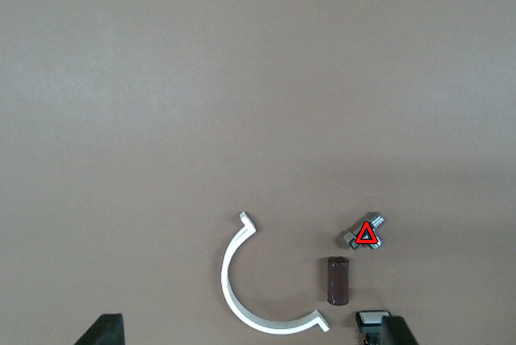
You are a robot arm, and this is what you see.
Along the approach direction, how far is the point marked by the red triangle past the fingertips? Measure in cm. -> 42.0
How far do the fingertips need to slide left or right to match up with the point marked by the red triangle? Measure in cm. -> 12.7 to the right
